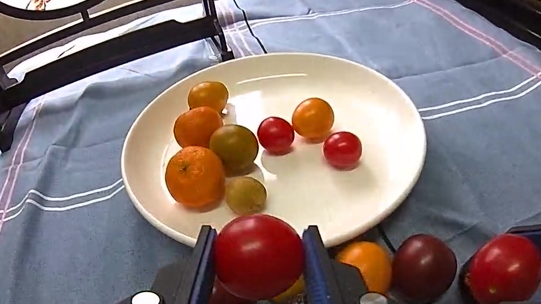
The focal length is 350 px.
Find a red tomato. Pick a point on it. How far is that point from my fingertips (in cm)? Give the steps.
Where the fingertips would meet: pixel (257, 241), depth: about 13.1 cm
Red tomato: pixel (258, 256), depth: about 10.3 cm
Forward = object depth - fingertip depth = 10.3 - 13.1 = -2.8 cm
Right of the fingertips: about 0.0 cm
Down from the fingertips: about -0.2 cm
Distance = sqrt(forward^2 + right^2 + down^2) = sqrt((-2.8)^2 + 0.0^2 + (-0.2)^2) = 2.8 cm
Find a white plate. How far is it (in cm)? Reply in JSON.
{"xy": [397, 175], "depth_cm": 24.3}
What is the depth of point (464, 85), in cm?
35.3
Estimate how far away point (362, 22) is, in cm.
51.4
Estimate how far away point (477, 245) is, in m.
0.20
